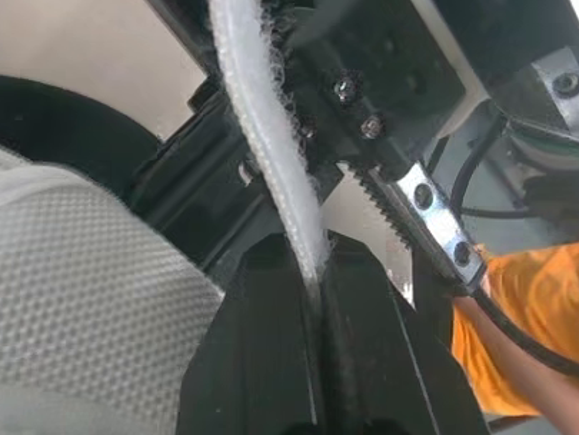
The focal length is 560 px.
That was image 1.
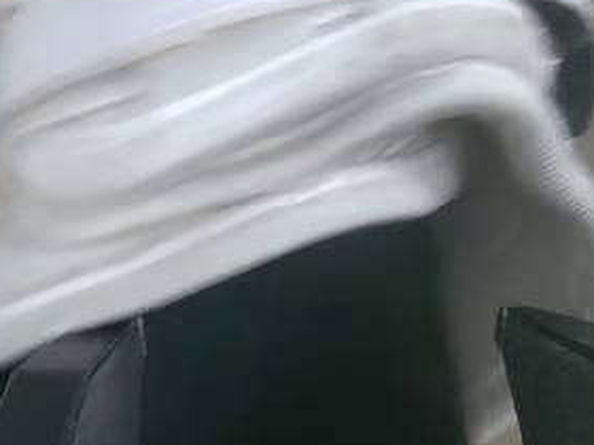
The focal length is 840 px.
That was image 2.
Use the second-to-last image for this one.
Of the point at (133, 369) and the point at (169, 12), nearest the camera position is the point at (133, 369).
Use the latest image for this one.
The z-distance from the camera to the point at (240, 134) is 8.8 cm.
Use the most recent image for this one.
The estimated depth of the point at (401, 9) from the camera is 9.4 cm.
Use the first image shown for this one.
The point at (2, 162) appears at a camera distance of 9.1 cm.
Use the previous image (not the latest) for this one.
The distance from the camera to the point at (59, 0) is 17.4 cm.
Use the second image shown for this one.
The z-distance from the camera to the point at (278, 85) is 9.0 cm.
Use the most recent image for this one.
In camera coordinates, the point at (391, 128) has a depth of 9.2 cm.
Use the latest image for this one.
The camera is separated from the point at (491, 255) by 11.0 cm.
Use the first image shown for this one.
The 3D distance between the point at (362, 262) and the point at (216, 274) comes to 3.8 cm.
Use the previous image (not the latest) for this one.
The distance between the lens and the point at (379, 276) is 7.6 cm.
